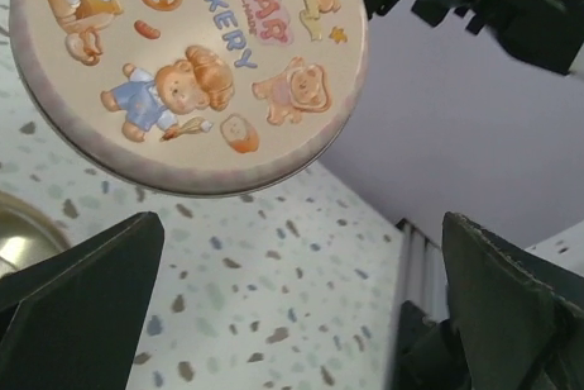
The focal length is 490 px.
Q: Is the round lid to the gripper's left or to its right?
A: Left
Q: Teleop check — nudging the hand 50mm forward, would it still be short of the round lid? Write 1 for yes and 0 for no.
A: 1
